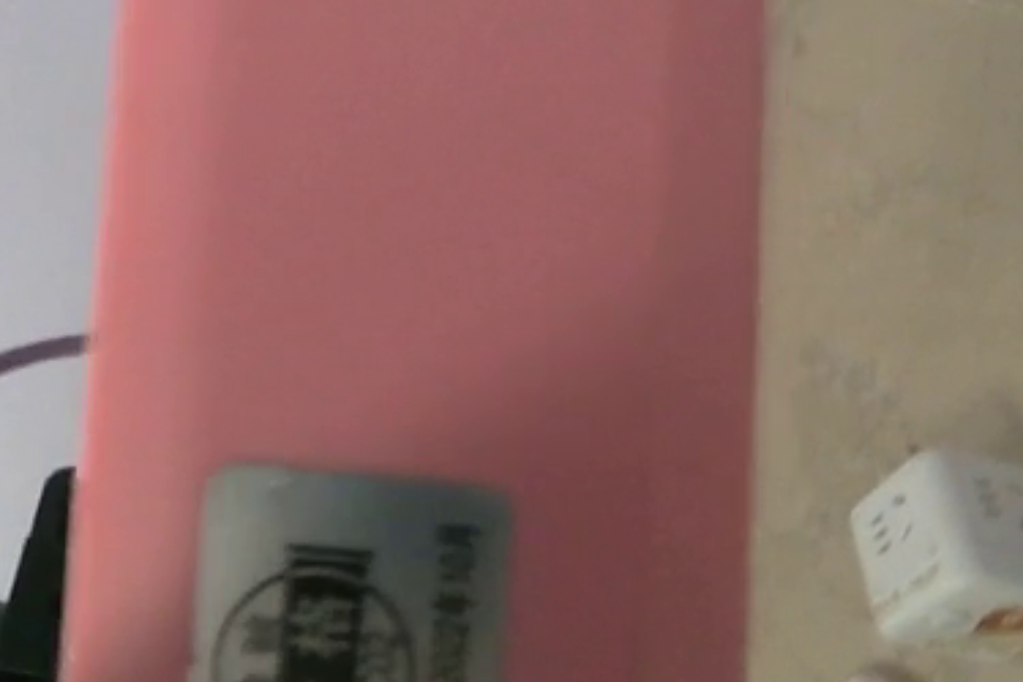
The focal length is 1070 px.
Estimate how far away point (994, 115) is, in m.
0.49
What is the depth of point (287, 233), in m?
0.05
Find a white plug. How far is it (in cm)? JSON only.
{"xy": [961, 536], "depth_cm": 38.3}
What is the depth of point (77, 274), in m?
0.74
